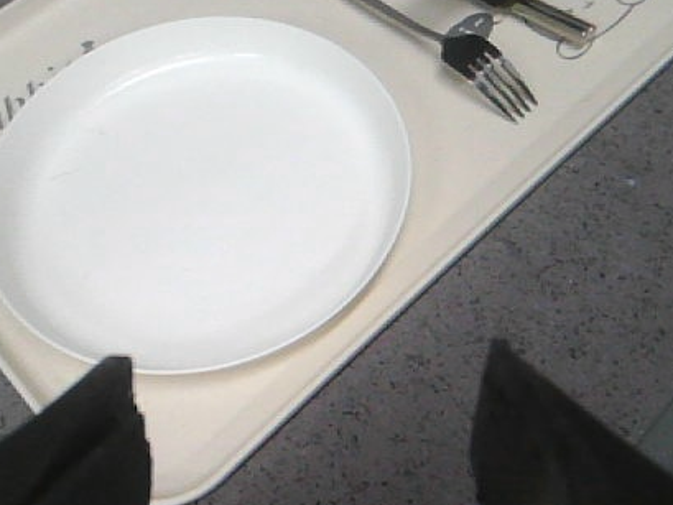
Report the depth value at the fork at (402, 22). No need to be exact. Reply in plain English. The distance from the camera to the fork at (402, 22) is 40 centimeters.
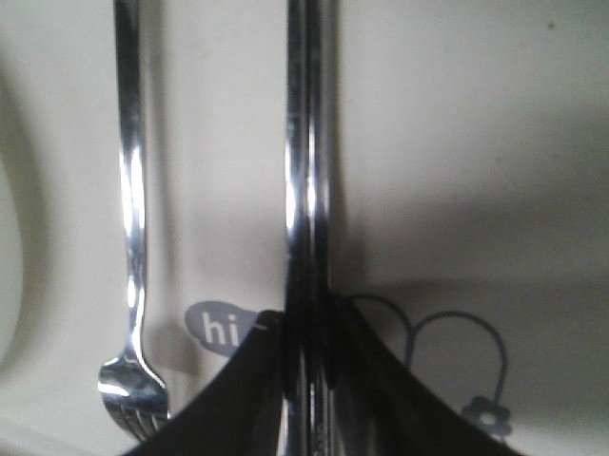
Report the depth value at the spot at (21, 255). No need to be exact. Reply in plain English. The distance from the camera to the spot at (21, 255) is 15 centimeters.
